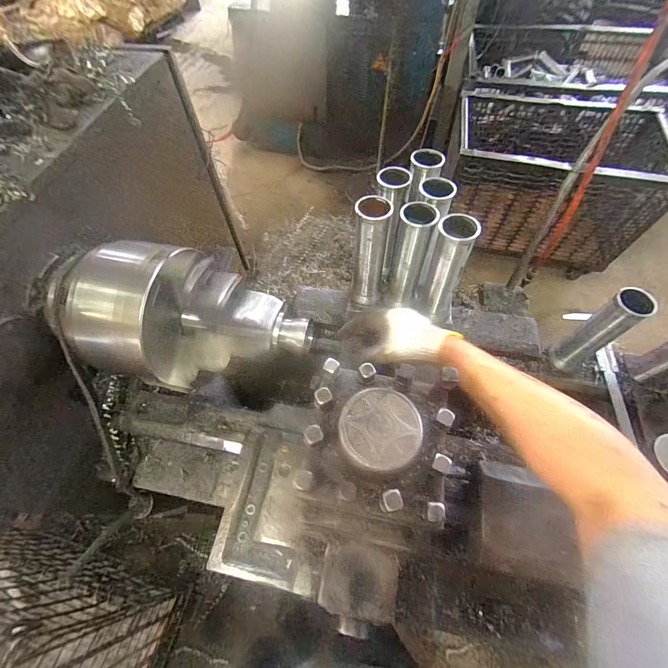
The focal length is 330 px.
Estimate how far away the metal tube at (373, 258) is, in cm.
53.9
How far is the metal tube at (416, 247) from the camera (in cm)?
51.9
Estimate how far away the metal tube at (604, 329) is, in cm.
56.2
